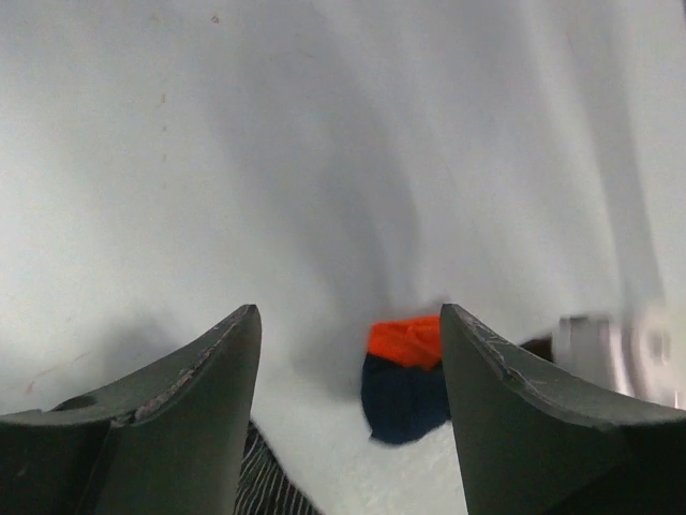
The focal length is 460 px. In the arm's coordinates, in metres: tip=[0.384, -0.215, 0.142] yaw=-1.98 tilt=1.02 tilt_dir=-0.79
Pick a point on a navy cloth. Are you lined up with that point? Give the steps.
Navy cloth: at (403, 392)
Spot straight below the gripper: (232, 301)
Error right in the picture: about 0.095 m
Error up in the picture: about -0.057 m
Picture right, in the arm's axes = (cos(yaw), sin(yaw)) = (cos(-1.98), sin(-1.98)) = (-0.398, -0.917)
Picture up, in the arm's axes = (-sin(yaw), cos(yaw)) = (0.917, -0.398)
Move = error right * picture right + error up * picture up = 0.095 * (-0.398, -0.917) + (-0.057) * (0.917, -0.398) = (-0.090, -0.064) m
Goal = tip + move = (0.384, -0.215) + (-0.090, -0.064) = (0.294, -0.279) m
Length of the move = sqrt((-0.090)^2 + (-0.064)^2) = 0.110 m
Lined up (within 0.02 m)? 0.110 >= 0.02, so no
